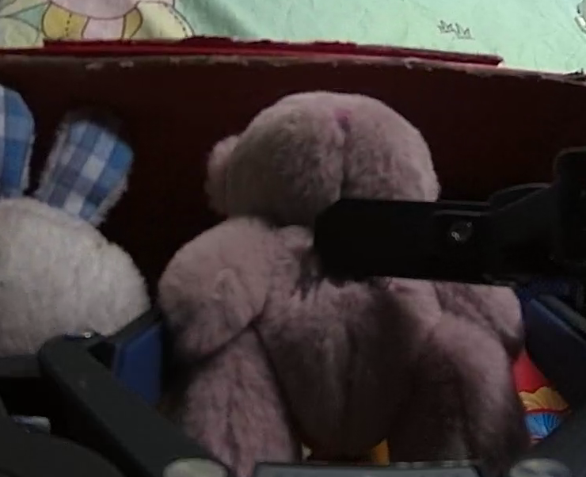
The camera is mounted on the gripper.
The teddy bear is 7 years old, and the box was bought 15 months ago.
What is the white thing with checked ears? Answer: It looks like a plush bunny.
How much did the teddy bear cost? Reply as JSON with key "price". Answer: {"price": "can't tell from the photo"}
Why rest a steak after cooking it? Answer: Resting lets the juices settle so that less runs out when the steak is cut.
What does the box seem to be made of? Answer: Cardboard
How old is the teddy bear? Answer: The teddy bear is 7 years old.
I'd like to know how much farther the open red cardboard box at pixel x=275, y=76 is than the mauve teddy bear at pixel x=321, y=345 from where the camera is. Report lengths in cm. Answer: 8.0
